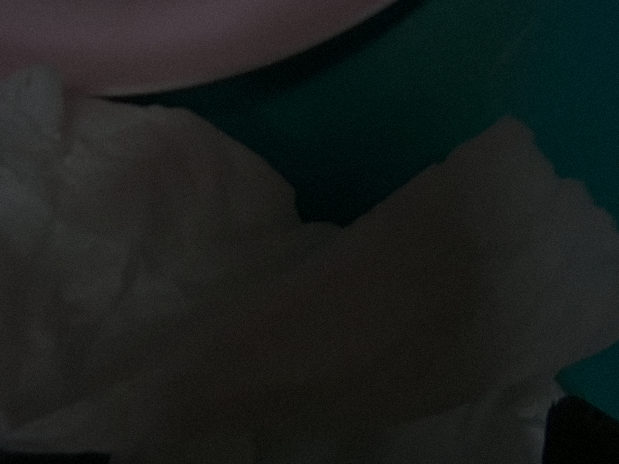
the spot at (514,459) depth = 4.3 inches
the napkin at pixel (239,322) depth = 2.8 inches
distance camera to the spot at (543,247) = 3.0 inches
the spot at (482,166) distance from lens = 3.0 inches
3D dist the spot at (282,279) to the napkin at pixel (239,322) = 0.3 inches
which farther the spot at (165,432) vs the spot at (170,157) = The spot at (170,157)
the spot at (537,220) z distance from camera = 3.0 inches
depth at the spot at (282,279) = 3.0 inches
